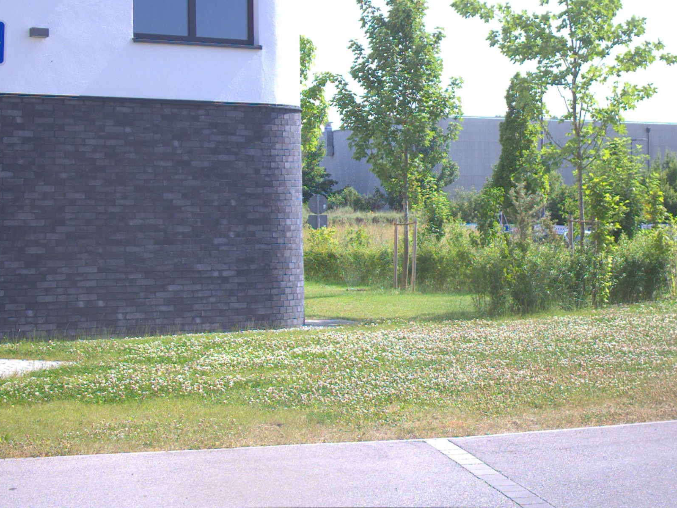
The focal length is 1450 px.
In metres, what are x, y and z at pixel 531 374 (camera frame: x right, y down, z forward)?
(1.65, 1.02, 12.40)

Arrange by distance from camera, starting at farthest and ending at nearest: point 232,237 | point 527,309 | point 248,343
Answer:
point 527,309 → point 232,237 → point 248,343

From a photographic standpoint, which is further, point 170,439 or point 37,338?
point 37,338

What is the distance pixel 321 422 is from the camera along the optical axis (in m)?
10.2

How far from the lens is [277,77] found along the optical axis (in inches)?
732

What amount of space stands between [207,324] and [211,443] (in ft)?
28.7

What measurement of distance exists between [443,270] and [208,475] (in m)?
21.8

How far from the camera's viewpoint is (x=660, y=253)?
21.3 m

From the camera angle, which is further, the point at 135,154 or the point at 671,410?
the point at 135,154

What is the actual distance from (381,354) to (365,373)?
4.87 ft

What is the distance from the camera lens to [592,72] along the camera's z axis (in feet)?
71.0

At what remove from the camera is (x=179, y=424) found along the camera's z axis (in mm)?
10452

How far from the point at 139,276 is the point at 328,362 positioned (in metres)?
4.52

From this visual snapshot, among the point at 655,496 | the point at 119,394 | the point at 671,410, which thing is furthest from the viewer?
the point at 119,394

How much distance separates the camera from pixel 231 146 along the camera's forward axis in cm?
1824

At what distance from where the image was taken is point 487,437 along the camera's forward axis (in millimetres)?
9882

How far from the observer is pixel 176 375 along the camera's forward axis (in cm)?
1311

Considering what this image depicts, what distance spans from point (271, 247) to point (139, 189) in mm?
1931

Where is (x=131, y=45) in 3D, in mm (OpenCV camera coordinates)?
(-2504, -2506, 17588)

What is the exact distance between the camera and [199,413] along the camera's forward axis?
35.3 ft

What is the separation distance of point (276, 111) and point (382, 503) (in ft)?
37.2

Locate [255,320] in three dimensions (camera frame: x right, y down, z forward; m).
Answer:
(-1.05, 0.83, 18.41)

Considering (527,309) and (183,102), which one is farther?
(527,309)
